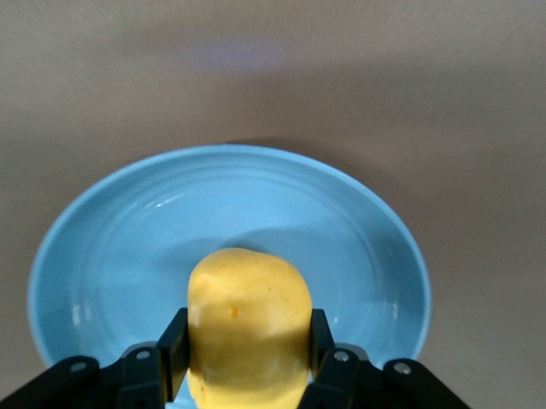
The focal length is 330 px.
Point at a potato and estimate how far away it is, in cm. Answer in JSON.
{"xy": [249, 298], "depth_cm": 13.2}
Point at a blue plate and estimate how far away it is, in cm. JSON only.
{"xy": [120, 253], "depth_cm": 16.5}
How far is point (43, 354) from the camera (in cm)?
16.3
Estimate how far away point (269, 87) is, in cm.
14.5
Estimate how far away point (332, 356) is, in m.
0.114
